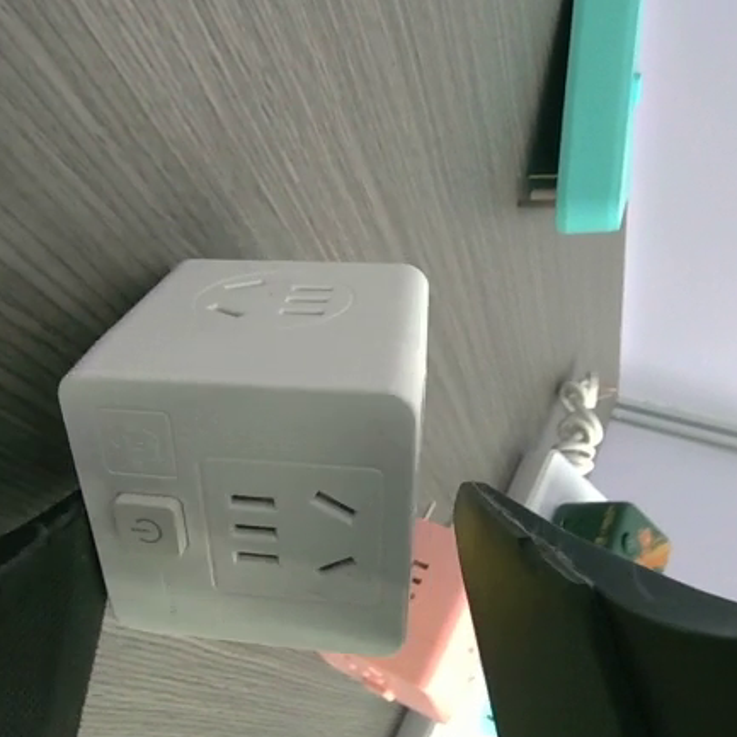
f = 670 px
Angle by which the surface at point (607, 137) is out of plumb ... 9 deg
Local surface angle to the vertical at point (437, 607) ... 5 deg
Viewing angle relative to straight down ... 64 deg
